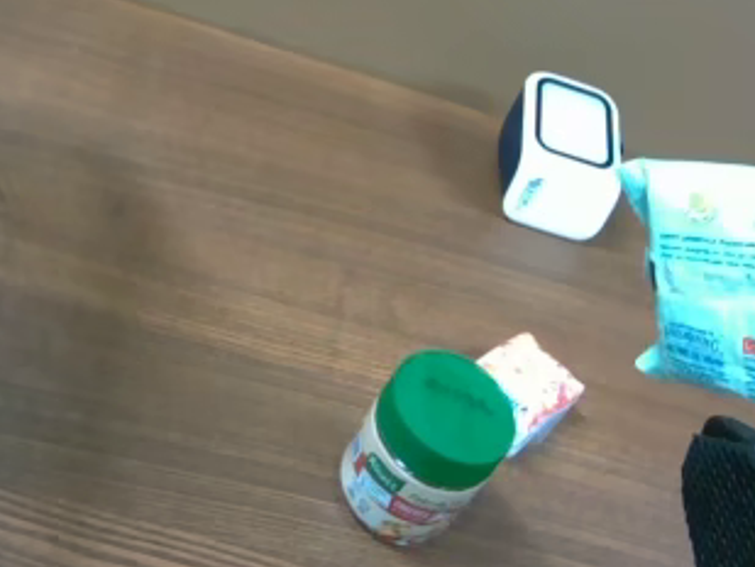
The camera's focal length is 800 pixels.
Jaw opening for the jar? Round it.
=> 6 centimetres.
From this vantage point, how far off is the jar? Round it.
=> 37 centimetres.
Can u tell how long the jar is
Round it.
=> 10 centimetres.
